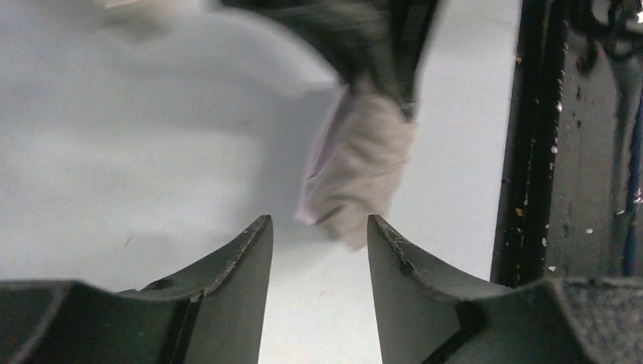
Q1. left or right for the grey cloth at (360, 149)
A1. right

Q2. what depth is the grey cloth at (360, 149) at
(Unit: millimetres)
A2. 175 mm

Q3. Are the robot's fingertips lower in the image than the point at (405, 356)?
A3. no

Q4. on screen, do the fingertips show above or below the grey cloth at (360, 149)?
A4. below

